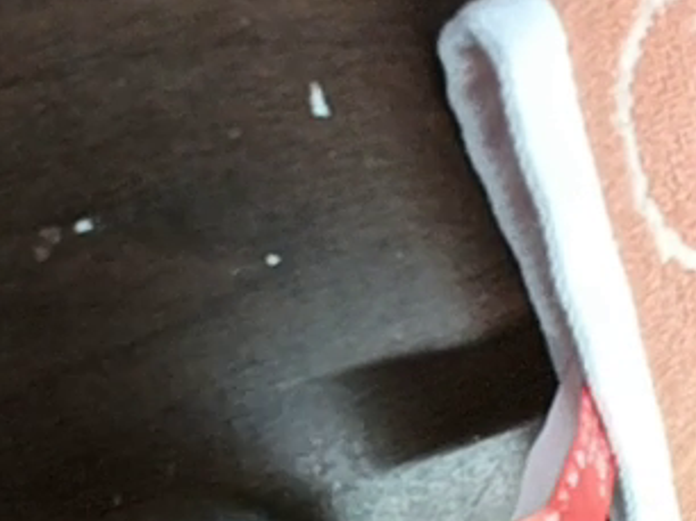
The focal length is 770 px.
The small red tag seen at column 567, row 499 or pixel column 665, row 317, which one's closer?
The small red tag seen at column 567, row 499

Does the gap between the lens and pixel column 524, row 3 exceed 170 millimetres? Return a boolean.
False

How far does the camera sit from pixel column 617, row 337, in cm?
10.6 centimetres

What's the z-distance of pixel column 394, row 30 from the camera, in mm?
103 millimetres

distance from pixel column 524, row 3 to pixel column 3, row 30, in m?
0.065 metres

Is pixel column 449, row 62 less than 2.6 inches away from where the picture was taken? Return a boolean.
False

